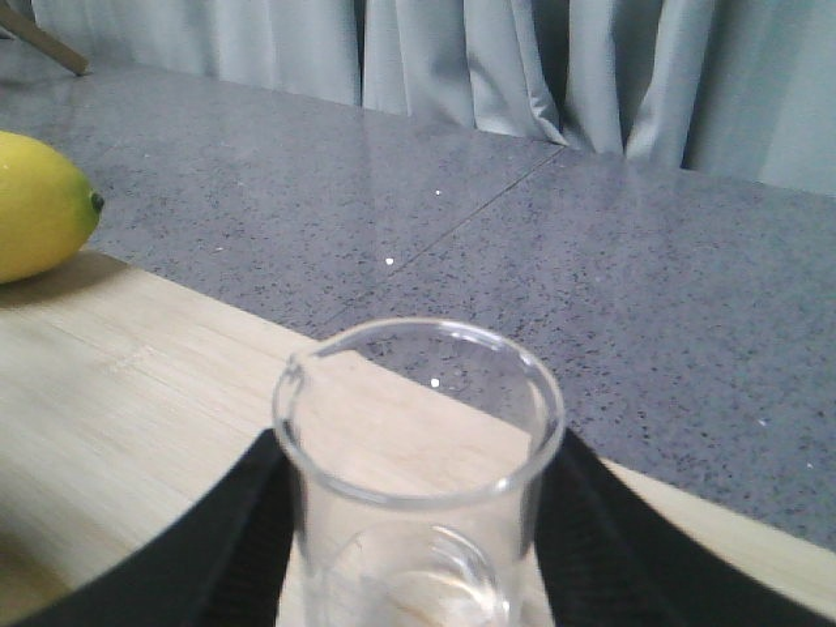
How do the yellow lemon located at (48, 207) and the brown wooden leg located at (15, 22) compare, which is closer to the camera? It's the yellow lemon.
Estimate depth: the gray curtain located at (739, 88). Close to 443 mm.
